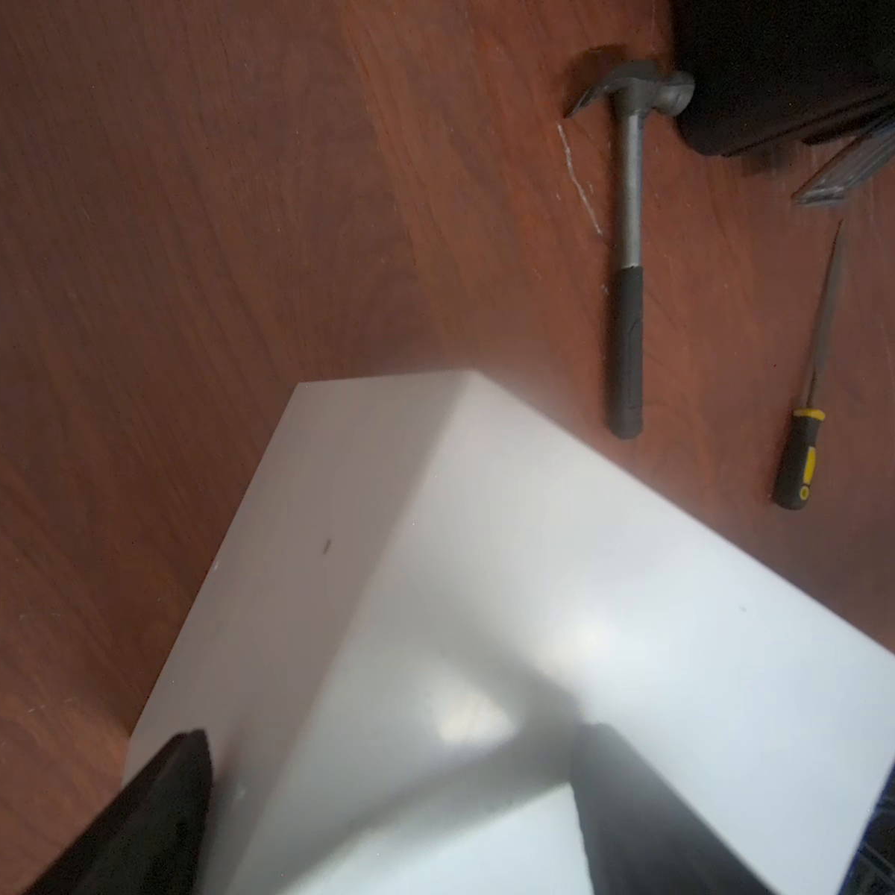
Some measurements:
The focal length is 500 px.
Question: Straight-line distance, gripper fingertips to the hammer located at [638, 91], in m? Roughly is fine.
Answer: roughly 0.28 m

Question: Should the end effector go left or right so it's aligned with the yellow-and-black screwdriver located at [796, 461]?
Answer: right

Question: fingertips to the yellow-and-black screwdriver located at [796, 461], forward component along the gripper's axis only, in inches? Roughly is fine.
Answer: roughly 9 in

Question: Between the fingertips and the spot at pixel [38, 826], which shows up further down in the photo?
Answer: the spot at pixel [38, 826]

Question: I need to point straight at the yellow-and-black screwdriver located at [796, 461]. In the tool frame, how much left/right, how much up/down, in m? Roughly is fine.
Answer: 0.26 m right; 0.06 m down

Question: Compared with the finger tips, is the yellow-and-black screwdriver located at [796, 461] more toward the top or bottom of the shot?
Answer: top

